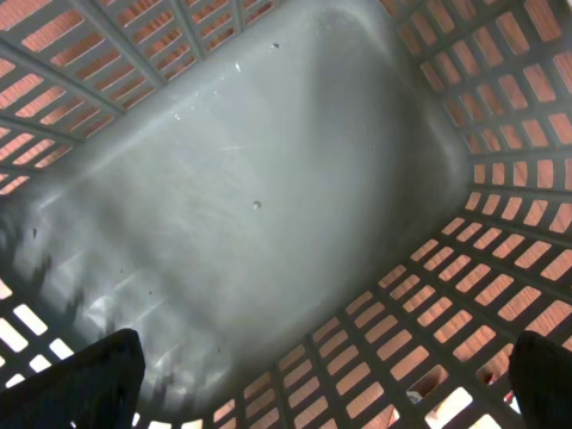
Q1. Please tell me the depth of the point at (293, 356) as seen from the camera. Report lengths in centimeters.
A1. approximately 34.2 cm

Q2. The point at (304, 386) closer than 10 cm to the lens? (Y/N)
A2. N

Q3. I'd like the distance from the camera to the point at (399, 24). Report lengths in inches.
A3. approximately 12.6 in

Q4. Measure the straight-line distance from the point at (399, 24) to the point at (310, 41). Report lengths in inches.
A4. approximately 3.0 in

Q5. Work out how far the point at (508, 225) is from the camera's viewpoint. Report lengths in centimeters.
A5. approximately 28.8 cm

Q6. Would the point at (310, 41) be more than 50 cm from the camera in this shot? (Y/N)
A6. N

